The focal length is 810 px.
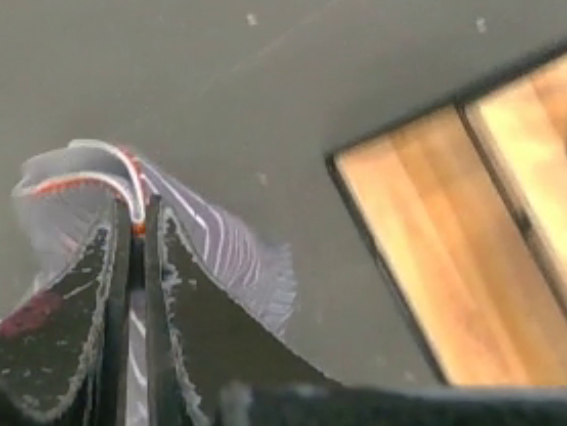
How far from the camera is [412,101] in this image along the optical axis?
0.601 metres

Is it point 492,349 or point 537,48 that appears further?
point 537,48

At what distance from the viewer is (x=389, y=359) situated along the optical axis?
56.8cm

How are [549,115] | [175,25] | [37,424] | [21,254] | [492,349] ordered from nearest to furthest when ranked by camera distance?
[37,424] < [549,115] < [21,254] < [175,25] < [492,349]

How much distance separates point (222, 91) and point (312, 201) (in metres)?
0.097

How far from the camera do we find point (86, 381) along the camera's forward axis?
7.5 centimetres

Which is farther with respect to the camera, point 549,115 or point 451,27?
point 451,27

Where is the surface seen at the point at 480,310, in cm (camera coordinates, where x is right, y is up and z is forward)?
(13.1, -6.4, 58.4)

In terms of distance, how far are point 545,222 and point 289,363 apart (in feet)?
1.205

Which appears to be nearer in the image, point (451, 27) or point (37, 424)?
point (37, 424)

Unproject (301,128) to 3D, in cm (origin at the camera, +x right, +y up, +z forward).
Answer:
(1.2, 6.0, 56.5)

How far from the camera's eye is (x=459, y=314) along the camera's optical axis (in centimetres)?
57.8

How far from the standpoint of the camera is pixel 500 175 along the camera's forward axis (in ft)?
1.399

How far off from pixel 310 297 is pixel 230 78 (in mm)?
157

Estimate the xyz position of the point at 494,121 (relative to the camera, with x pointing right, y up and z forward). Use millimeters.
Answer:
(105, 47, 422)

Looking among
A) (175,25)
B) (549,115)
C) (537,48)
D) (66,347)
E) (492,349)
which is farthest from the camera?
(537,48)

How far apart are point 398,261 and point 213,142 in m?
0.148

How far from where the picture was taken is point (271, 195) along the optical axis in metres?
0.550

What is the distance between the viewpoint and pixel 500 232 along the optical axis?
59.7 cm

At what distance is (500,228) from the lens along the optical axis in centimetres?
59.8

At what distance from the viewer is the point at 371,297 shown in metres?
0.568

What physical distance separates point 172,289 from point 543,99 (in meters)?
0.369

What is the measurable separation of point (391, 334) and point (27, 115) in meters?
0.284
